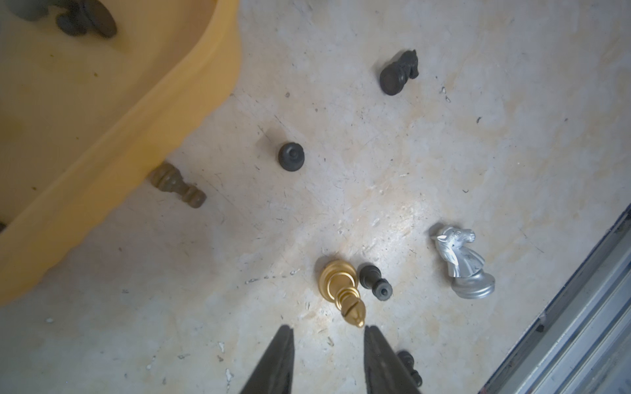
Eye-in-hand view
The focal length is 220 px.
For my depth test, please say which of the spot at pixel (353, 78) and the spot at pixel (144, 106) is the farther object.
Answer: Of the two, the spot at pixel (353, 78) and the spot at pixel (144, 106), the farther is the spot at pixel (353, 78).
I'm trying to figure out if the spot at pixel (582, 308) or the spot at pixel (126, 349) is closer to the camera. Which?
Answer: Of the spot at pixel (126, 349) and the spot at pixel (582, 308), the one nearer the lens is the spot at pixel (126, 349).
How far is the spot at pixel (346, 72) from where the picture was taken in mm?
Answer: Relative to the camera, the spot at pixel (346, 72) sits at a depth of 151 millimeters.
